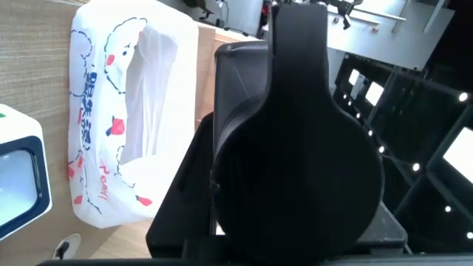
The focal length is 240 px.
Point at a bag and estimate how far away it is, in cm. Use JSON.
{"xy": [140, 143], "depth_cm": 46.8}
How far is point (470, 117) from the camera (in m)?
2.79
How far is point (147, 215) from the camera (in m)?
0.37
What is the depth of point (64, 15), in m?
0.27
